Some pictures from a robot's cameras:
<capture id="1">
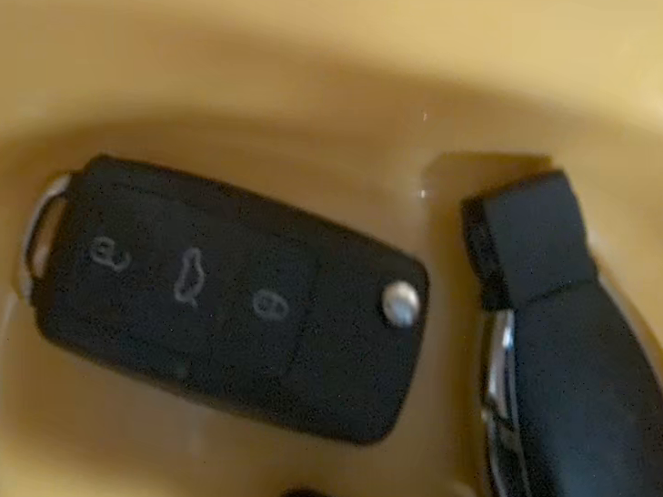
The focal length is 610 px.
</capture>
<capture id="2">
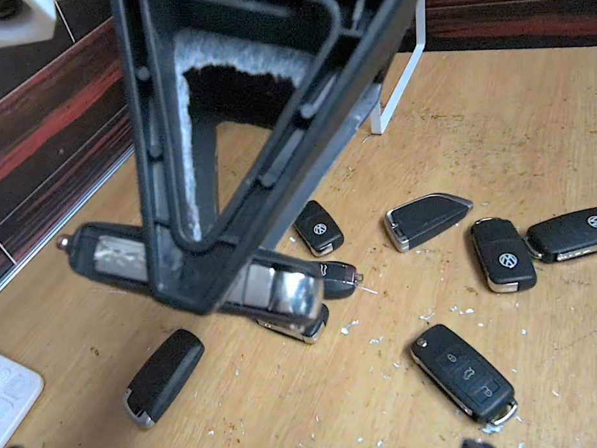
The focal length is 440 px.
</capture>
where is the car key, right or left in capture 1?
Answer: left
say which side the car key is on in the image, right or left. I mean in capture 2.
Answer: right
